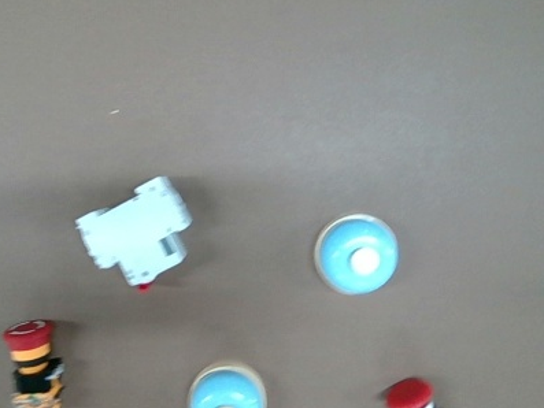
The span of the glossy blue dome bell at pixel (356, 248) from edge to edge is 6.2 centimeters.
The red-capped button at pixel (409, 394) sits 42.3 centimeters from the camera.
